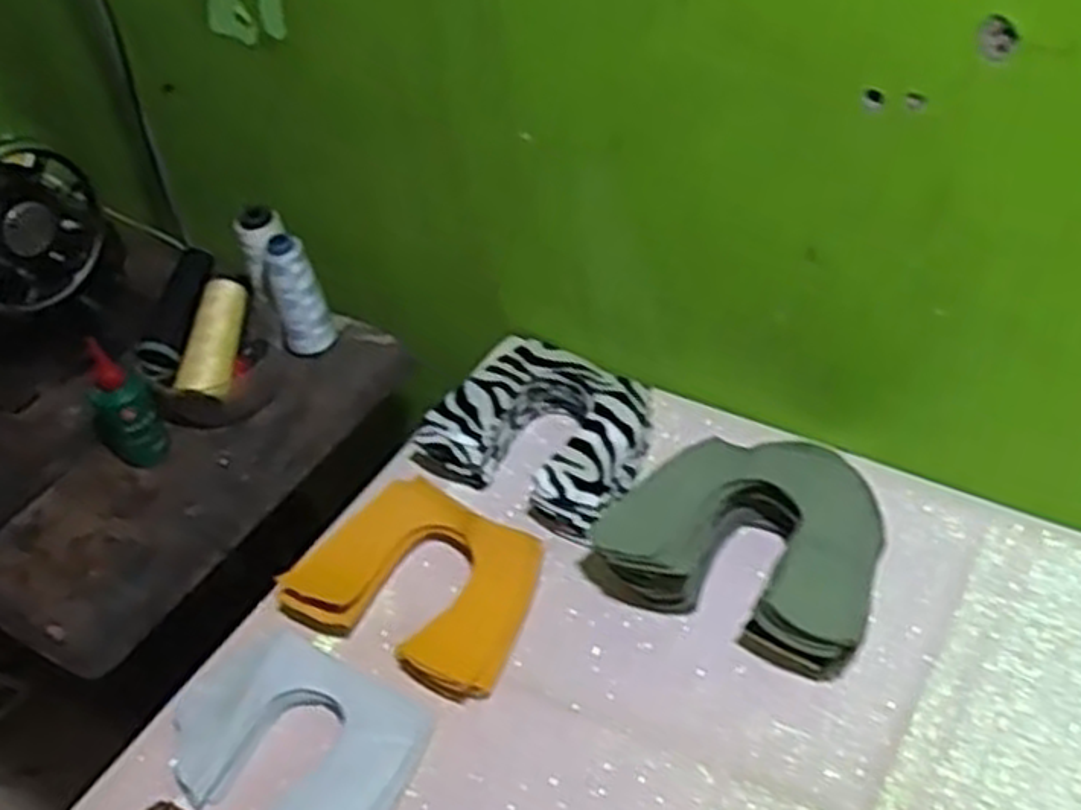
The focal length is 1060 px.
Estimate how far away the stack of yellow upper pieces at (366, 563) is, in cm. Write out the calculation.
Edges: (278, 577), (494, 687)
Real size ≈ 16.7 cm
Size in pixels = √((494 - 278)² + (687 - 577)²) = 242 px
Depth = focal length × real size / size in pixels = 1060 × 16.7 / 242 = 73.1 cm
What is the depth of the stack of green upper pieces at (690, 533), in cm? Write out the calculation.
Edges: (600, 515), (866, 629)
Real size ≈ 19.7 cm
Size in pixels = √((866 - 600)² + (629 - 515)²) = 289 px
Depth = focal length × real size / size in pixels = 1060 × 19.7 / 289 = 72.3 cm
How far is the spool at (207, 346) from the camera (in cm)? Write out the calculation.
Edges: (236, 278), (200, 394)
Real size ≈ 10.2 cm
Size in pixels = √((236 - 200)² + (394 - 278)²) = 121 px
Depth = focal length × real size / size in pixels = 1060 × 10.2 / 121 = 89.4 cm
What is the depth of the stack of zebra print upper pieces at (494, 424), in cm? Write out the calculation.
Edges: (448, 391), (635, 481)
Real size ≈ 15.8 cm
Size in pixels = √((635 - 448)² + (481 - 391)²) = 208 px
Depth = focal length × real size / size in pixels = 1060 × 15.8 / 208 = 80.5 cm
